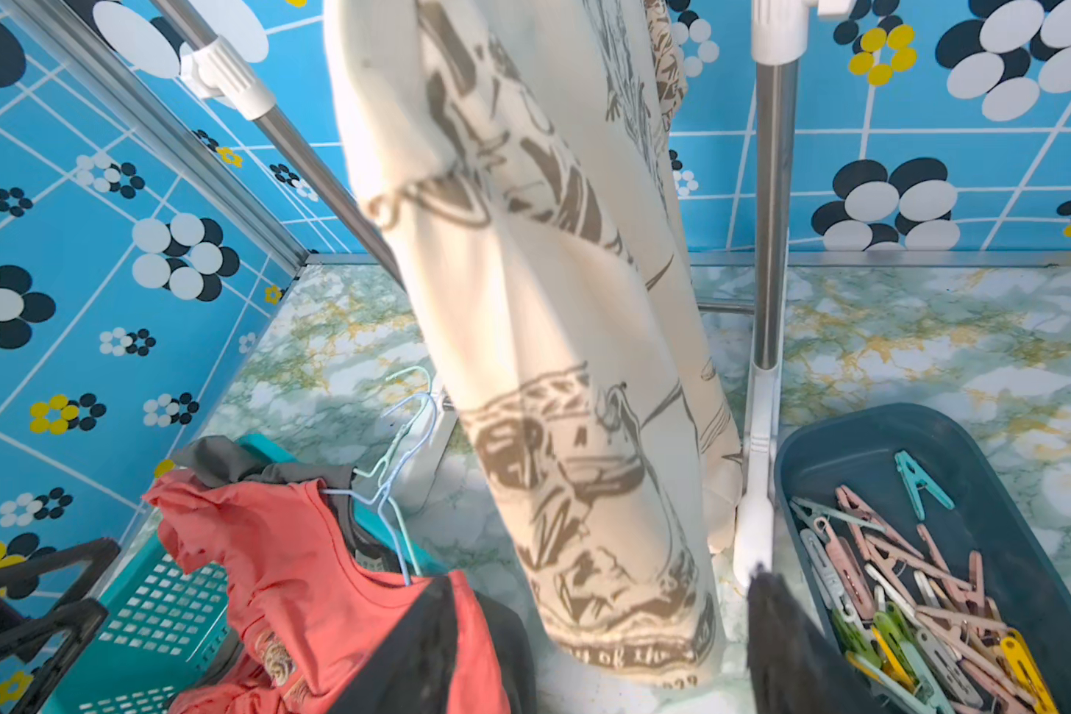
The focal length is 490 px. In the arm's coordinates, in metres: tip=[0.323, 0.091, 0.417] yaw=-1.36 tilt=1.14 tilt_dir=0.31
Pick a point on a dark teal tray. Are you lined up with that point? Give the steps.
Dark teal tray: at (1001, 523)
Going straight down, the gripper lands at: (695, 702)
Error right in the image ~ 0.249 m
Error up in the image ~ 0.103 m
Image right, in the arm's axes = (cos(yaw), sin(yaw)) = (cos(-1.36), sin(-1.36)) = (0.209, -0.978)
Image up, in the arm's axes = (-sin(yaw), cos(yaw)) = (0.978, 0.209)
Move = error right * image right + error up * image up = 0.249 * (0.209, -0.978) + 0.103 * (0.978, 0.209) = (0.153, -0.222) m
New position = tip + move = (0.323, 0.091) + (0.153, -0.222) = (0.476, -0.131) m
Distance to move = sqrt(0.153**2 + (-0.222)**2) = 0.270 m
Lined up (within 0.02 m)? 0.270 >= 0.02, so no
